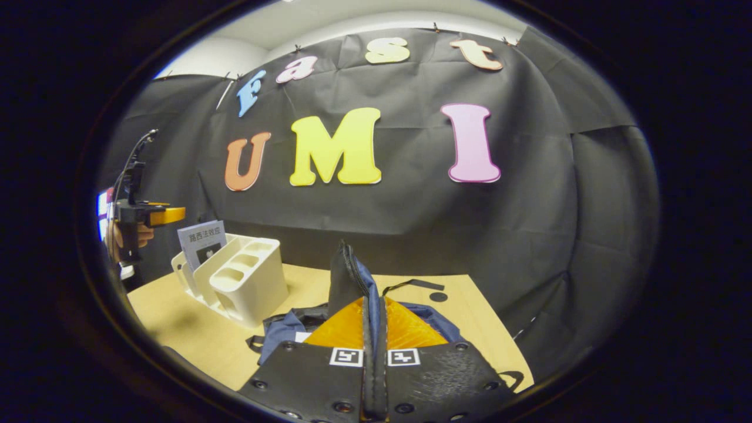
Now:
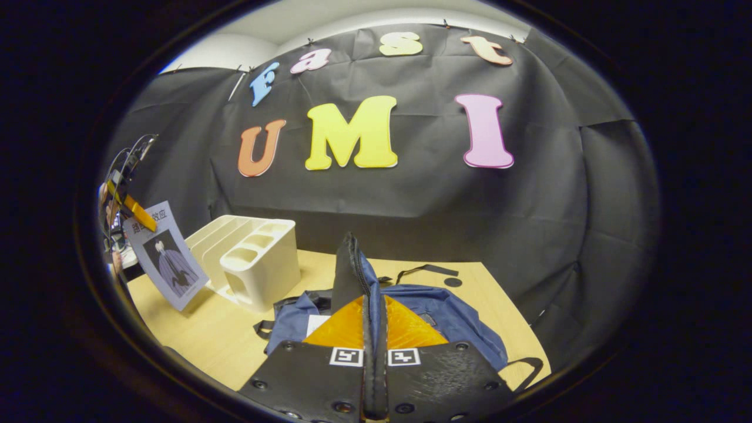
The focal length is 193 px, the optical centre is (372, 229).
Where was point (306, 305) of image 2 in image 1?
[293, 322]
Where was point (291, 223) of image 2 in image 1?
[276, 243]
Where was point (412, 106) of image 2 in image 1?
[397, 117]
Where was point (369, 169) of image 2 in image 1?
[353, 185]
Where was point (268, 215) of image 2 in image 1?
[255, 232]
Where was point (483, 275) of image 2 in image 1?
[469, 288]
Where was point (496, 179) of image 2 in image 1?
[482, 193]
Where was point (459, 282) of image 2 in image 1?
[445, 296]
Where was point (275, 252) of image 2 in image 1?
[262, 272]
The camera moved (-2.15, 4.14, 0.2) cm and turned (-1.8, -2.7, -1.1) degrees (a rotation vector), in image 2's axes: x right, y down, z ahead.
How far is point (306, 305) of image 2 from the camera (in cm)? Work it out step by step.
Match in image 1: (293, 322)
Lens distortion: too large to triangulate
Depth ≈ 36.2 cm
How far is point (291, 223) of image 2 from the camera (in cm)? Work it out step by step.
Match in image 1: (276, 243)
Lens distortion: too large to triangulate
Depth ≈ 49.4 cm
